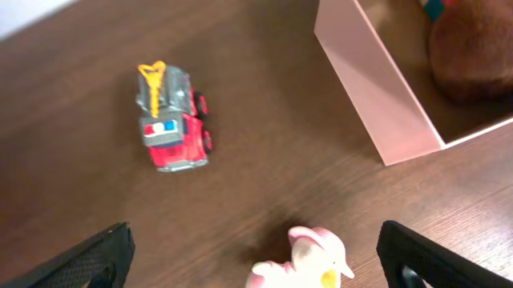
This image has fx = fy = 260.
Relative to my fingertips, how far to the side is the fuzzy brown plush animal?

About 0.204 m right, I think.

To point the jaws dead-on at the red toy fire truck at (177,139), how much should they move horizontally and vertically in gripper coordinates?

Move the gripper 0.075 m left and 0.032 m down.

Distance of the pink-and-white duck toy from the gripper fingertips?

approx 0.160 m

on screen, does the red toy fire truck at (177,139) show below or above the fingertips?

The red toy fire truck at (177,139) appears above the fingertips in the photo.

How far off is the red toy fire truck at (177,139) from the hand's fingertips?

Around 0.172 m to the red toy fire truck.

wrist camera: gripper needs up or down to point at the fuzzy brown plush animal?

Needs to go up.

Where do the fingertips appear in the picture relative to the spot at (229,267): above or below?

The fingertips appear above the spot at (229,267) in the picture.

